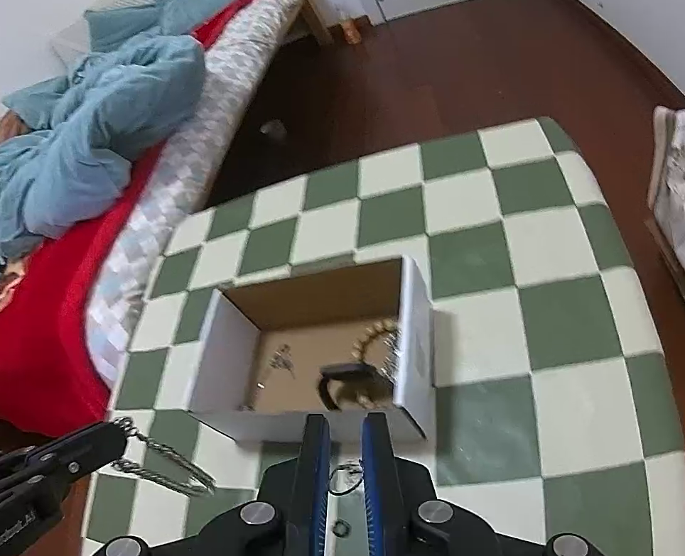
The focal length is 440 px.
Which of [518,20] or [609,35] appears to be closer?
[609,35]

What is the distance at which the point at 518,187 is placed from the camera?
420mm

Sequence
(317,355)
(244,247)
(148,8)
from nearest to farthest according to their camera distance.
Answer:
(317,355)
(244,247)
(148,8)

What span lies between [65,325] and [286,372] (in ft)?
1.291

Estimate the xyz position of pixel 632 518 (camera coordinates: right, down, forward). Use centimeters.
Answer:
(19.1, 15.3, 20.8)

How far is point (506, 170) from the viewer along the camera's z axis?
440 millimetres

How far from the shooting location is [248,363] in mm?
410

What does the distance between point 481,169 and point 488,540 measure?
1.467 feet

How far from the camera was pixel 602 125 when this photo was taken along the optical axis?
1.054 metres

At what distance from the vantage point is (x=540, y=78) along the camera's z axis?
4.228ft

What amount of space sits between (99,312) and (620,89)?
1525 mm

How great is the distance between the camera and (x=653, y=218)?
0.683 m

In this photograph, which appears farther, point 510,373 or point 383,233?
point 383,233

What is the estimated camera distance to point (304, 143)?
155.2 cm

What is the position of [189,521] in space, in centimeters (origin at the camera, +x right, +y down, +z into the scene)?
(-14.1, 21.8, 33.6)

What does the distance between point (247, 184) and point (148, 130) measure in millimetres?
769

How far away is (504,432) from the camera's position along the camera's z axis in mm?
286

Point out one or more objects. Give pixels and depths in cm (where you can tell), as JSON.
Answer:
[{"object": "small dark ring", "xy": [342, 527]}, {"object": "box", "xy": [241, 422], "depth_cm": 31.9}]
